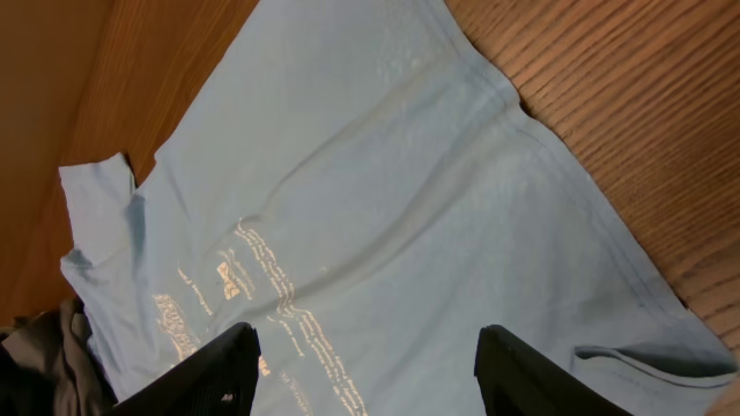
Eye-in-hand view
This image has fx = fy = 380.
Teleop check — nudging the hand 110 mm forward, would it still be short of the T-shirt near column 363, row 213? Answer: yes
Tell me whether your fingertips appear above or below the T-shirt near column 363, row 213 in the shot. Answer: below
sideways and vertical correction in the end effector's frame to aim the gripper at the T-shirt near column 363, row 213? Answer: 4 mm to the left, 60 mm down
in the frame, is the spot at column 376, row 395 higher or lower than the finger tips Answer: lower
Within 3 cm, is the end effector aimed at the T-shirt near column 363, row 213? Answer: no
